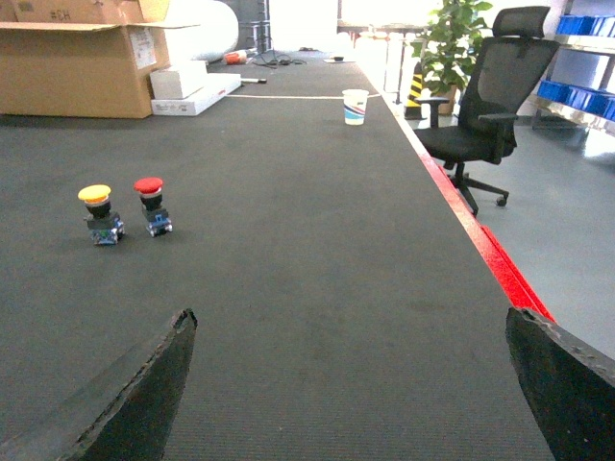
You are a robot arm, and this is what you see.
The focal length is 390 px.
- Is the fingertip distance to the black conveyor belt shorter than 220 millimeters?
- No.
